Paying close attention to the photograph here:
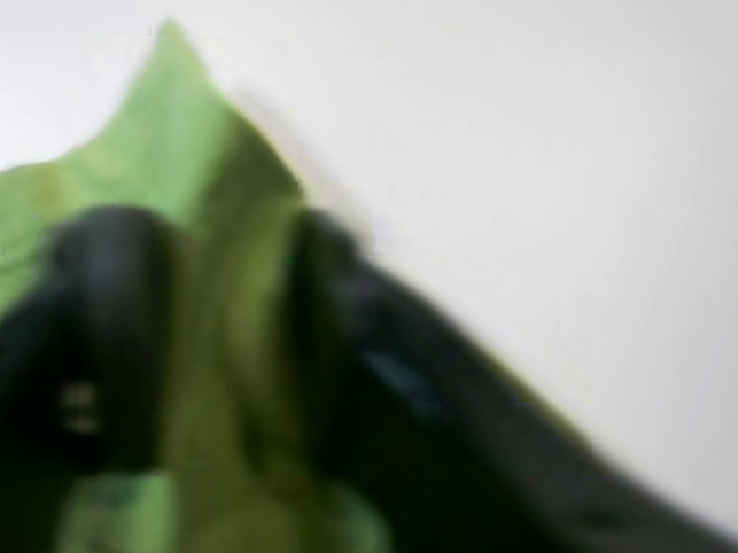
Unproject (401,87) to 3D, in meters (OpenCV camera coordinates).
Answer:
(0.005, -0.038, 0.132)

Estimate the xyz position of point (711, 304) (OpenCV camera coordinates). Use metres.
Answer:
(0.059, 0.005, 0.127)

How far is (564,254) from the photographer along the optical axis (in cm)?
12.8

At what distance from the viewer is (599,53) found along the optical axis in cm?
13.7

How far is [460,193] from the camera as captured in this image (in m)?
0.129

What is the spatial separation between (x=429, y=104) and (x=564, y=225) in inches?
1.35

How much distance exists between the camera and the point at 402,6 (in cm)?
13.5

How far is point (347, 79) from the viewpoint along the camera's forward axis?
13.1 centimetres

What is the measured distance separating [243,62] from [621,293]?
85mm

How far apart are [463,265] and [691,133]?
0.160ft

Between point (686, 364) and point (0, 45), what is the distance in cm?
15.0

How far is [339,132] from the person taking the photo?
0.129m

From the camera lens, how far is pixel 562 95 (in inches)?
5.29

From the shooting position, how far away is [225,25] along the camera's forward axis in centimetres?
13.1

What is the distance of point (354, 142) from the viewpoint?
0.423ft

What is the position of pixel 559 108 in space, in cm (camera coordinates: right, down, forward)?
(3.5, -3.2, 13.4)

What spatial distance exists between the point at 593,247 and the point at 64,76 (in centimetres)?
11.2

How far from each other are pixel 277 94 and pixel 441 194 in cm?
3.8
